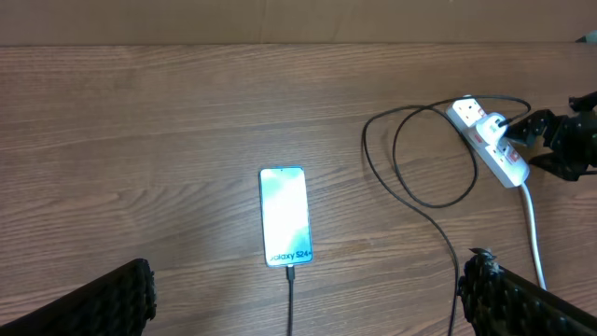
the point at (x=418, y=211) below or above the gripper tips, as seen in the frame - above
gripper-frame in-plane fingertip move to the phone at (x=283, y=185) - 27 mm left / 176 mm down
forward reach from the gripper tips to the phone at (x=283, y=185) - 372 mm
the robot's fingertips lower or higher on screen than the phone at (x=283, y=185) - lower
